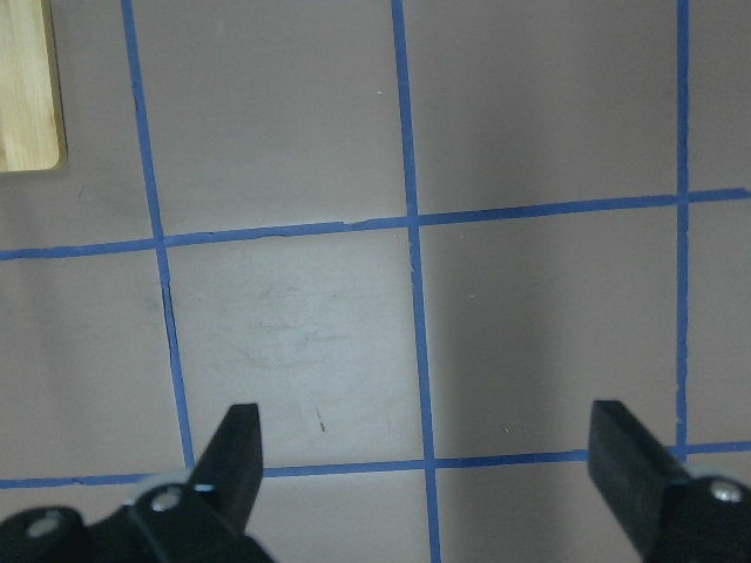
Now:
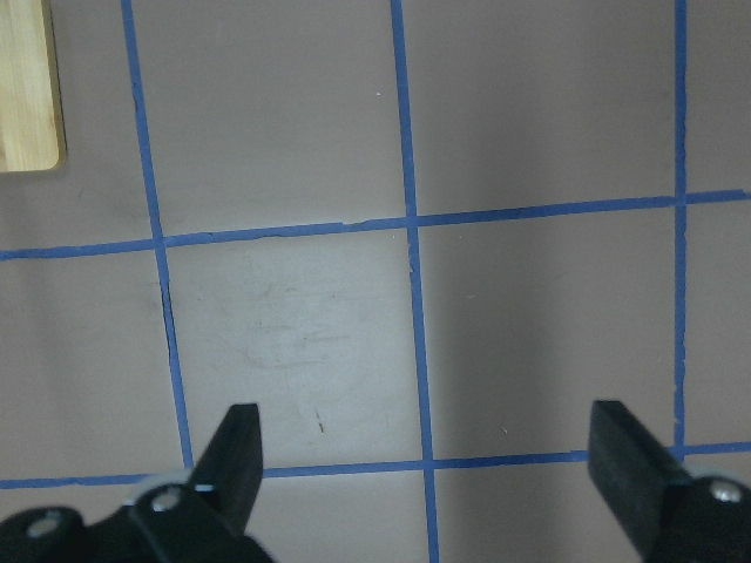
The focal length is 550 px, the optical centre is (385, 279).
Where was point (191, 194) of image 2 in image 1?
[192, 193]
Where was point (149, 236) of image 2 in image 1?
[150, 236]
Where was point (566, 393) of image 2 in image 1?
[567, 392]
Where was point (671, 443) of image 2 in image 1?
[673, 443]
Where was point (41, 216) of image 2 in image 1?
[42, 216]
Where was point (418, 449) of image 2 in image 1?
[419, 449]
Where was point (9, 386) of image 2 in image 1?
[10, 386]
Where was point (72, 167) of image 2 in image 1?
[72, 166]
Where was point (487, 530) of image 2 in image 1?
[489, 530]
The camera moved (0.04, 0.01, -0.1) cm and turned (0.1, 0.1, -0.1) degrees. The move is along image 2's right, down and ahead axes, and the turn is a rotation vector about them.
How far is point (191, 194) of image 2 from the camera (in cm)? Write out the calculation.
Same point in image 1: (192, 193)
Lens distortion: small
Corrected for the turn = (192, 193) rotated by (-0.1, -0.1, 0.1) degrees = (191, 194)
Parallax in x = 191 - 191 = 0 px, too small to triangulate
Estimated depth ≈ 50.2 cm
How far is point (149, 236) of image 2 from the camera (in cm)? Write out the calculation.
Same point in image 1: (150, 236)
Lens distortion: small
Corrected for the turn = (150, 236) rotated by (-0.1, -0.1, 0.1) degrees = (149, 237)
Parallax in y = 237 - 236 = 1 px, too small to triangulate
Estimated depth ≈ 51.0 cm
